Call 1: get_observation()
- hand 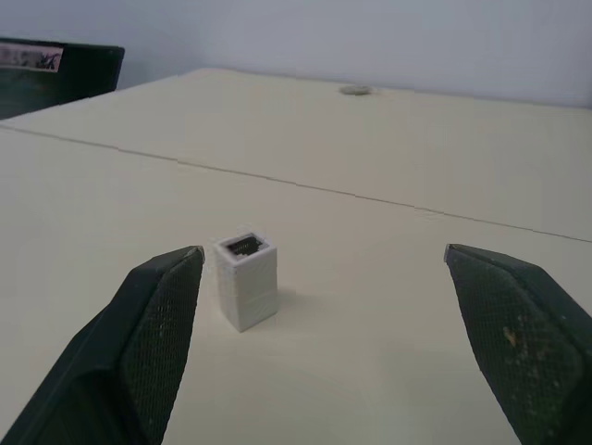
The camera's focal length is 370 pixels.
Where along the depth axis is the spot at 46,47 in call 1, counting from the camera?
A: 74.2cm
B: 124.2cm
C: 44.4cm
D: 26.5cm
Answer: A
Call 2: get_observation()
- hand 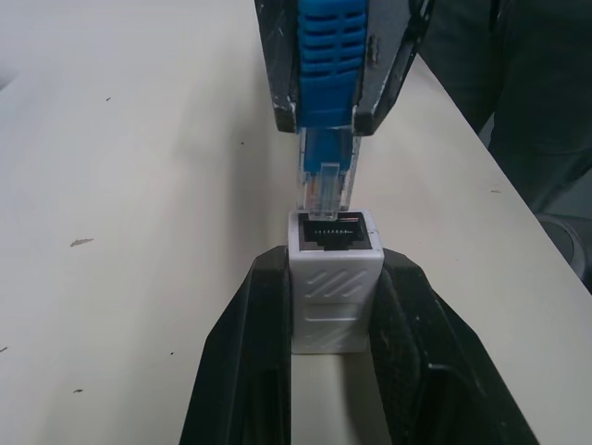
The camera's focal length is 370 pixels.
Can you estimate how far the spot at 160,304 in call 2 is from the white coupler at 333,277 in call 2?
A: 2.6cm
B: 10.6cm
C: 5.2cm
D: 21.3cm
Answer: C
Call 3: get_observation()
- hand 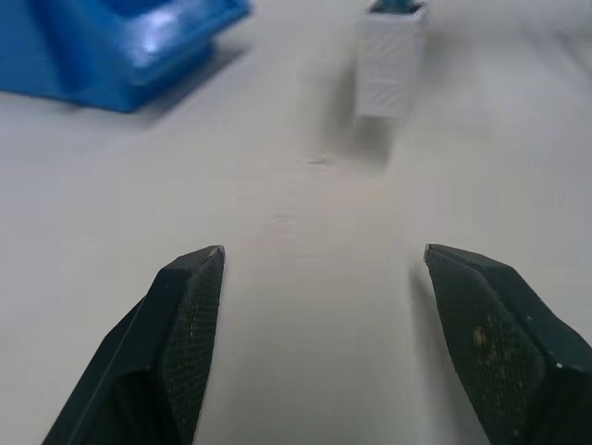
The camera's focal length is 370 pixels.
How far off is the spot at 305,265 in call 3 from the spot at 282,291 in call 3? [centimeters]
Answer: 1.2cm.
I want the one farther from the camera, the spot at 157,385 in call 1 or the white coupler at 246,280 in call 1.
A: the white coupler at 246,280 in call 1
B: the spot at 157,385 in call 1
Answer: A
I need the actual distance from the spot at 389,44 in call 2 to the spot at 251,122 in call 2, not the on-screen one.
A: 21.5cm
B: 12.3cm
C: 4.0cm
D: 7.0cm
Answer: B
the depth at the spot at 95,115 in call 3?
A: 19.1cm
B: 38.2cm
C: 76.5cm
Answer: A
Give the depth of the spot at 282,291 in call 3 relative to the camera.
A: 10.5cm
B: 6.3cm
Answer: A
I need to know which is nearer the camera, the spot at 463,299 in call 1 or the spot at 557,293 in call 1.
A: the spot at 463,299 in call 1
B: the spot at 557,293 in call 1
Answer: B
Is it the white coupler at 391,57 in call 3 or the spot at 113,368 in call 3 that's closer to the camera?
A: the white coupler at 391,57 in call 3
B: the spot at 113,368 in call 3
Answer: B
